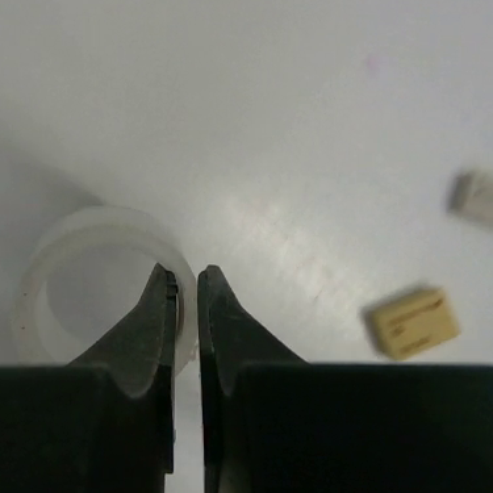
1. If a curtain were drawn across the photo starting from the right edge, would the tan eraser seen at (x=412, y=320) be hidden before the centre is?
yes
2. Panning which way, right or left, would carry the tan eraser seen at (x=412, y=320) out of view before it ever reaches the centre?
left
